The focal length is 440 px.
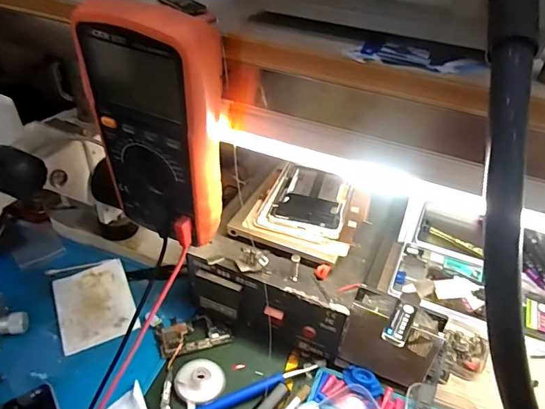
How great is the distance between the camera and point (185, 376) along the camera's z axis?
405mm

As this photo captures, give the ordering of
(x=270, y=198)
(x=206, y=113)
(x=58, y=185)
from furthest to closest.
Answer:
(x=270, y=198), (x=58, y=185), (x=206, y=113)

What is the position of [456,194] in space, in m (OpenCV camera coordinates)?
(0.262, -0.015, 0.613)

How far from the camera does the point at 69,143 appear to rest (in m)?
0.392

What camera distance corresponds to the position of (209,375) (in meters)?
0.406

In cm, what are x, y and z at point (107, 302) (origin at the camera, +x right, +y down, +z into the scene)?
(-17.7, 10.5, 47.3)

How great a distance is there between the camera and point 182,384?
1.313 ft

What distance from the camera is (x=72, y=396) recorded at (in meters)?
0.395

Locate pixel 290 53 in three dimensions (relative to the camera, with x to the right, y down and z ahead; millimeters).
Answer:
(12, -94, 270)

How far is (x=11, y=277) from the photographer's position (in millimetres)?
490

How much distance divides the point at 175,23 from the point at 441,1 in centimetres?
14.7

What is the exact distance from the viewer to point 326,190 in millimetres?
454

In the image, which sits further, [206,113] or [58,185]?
[58,185]

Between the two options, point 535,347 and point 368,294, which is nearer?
point 368,294

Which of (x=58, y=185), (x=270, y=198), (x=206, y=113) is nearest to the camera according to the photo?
(x=206, y=113)

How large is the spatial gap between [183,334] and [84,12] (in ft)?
1.005

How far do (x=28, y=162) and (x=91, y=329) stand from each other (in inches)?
8.40

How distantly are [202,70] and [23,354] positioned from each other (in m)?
0.338

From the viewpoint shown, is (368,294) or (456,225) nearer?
(368,294)

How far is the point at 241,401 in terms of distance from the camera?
1.288 feet

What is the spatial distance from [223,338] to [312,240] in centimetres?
13.9

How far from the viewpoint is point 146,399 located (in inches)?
15.42

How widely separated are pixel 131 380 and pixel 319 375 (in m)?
0.174
